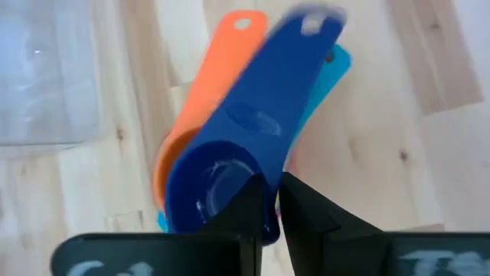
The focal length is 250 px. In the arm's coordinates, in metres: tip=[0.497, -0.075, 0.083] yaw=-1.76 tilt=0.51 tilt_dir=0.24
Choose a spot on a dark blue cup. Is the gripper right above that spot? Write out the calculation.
Dark blue cup: at (253, 146)
Going straight down, the gripper lands at: (285, 177)
Offset right in the picture ≈ -0.008 m
Offset up in the picture ≈ 0.018 m
Picture right, in the arm's axes = (cos(yaw), sin(yaw)) = (cos(-1.76), sin(-1.76)) = (-0.188, -0.982)
Picture up, in the arm's axes = (-sin(yaw), cos(yaw)) = (0.982, -0.188)
Move = offset right × picture right + offset up × picture up = -0.008 × (-0.188, -0.982) + 0.018 × (0.982, -0.188) = (0.019, 0.004) m
New position = tip + move = (0.497, -0.075) + (0.019, 0.004) = (0.516, -0.071) m
Distance to move = √(0.019² + 0.004²) = 0.019 m
Lined up (within 0.02 m)? 0.019 < 0.02, so yes
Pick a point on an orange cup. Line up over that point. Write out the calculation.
Orange cup: at (200, 115)
Going straight down, the gripper lands at: (285, 177)
Offset right in the picture ≈ -0.039 m
Offset up in the picture ≈ 0.035 m
Picture right, in the arm's axes = (cos(yaw), sin(yaw)) = (cos(-1.76), sin(-1.76)) = (-0.188, -0.982)
Picture up, in the arm's axes = (-sin(yaw), cos(yaw)) = (0.982, -0.188)
Move = offset right × picture right + offset up × picture up = -0.039 × (-0.188, -0.982) + 0.035 × (0.982, -0.188) = (0.042, 0.032) m
New position = tip + move = (0.497, -0.075) + (0.042, 0.032) = (0.539, -0.043) m
Distance to move = √(0.042² + 0.032²) = 0.053 m
Lined up before the move (within 0.02 m)? 0.053 ≥ 0.02, so no
